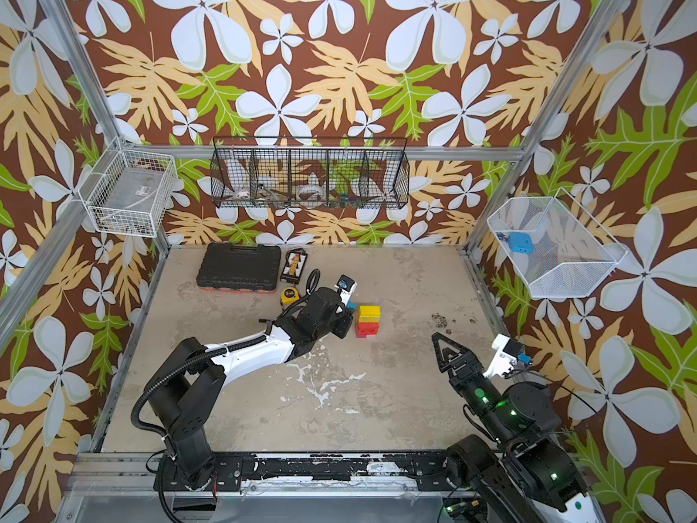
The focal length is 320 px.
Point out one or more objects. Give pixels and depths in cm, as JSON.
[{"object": "white wire basket", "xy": [128, 191], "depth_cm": 86.9}, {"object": "white mesh basket", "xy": [559, 250], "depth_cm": 83.0}, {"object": "black wire basket", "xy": [279, 171], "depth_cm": 100.6}, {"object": "black tool case", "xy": [229, 267], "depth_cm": 110.5}, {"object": "blue object in basket", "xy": [519, 241], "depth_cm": 87.8}]
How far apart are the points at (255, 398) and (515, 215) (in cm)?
97.7
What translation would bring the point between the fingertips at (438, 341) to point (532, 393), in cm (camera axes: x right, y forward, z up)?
6.8, -18.0, -4.5
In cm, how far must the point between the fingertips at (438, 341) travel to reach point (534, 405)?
21.2
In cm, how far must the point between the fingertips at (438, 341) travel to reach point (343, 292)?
22.6
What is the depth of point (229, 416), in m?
0.840
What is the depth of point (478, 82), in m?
0.814
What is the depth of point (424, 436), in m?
0.816
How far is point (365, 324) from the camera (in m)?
0.953
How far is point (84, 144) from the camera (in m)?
0.806
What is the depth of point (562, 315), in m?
0.820
